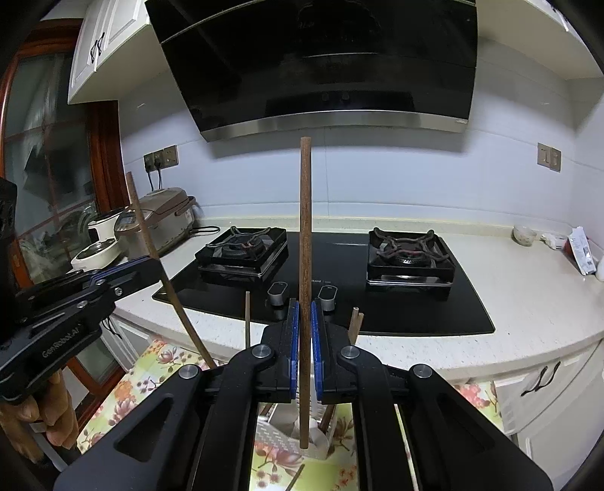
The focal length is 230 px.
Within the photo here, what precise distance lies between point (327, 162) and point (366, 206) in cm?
21.1

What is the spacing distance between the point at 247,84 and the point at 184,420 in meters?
0.756

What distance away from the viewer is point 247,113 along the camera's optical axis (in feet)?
2.113

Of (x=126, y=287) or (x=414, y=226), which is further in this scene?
(x=414, y=226)

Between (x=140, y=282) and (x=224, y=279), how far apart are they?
464 millimetres

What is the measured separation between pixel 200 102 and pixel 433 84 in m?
0.725

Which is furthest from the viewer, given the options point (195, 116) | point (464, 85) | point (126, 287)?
point (195, 116)

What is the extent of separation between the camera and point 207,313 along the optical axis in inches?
18.15

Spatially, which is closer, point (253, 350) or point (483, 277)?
point (253, 350)

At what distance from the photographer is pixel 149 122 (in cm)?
85.4

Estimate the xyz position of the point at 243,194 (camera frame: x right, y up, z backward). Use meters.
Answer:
(-0.245, 0.227, -0.913)

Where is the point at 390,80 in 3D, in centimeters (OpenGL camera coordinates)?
(23.7, 46.1, -47.7)

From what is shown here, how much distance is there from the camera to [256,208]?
36.56 inches

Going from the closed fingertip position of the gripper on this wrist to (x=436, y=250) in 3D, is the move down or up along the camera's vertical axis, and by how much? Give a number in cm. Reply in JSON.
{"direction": "up", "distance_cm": 3.4}

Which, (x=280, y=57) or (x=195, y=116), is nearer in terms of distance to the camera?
(x=280, y=57)

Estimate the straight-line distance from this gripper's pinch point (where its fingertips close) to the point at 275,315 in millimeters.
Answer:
330

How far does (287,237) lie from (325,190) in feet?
0.737

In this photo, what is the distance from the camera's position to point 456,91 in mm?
431

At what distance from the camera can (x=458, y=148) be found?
0.628 m

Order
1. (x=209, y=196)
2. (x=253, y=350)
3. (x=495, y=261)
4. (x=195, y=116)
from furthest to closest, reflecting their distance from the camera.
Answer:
(x=209, y=196) → (x=195, y=116) → (x=495, y=261) → (x=253, y=350)

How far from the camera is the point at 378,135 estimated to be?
0.693 meters

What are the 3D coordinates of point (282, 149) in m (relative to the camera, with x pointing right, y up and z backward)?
(-0.076, 0.368, -0.796)

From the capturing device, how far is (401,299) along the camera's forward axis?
0.450m

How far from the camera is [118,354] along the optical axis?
2.678ft

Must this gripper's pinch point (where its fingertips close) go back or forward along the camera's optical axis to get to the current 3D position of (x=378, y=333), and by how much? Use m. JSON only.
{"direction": "forward", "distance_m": 0.248}

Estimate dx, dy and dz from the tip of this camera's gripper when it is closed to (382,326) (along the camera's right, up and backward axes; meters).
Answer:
(0.142, -0.102, -0.259)

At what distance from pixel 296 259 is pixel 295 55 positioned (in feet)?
1.899
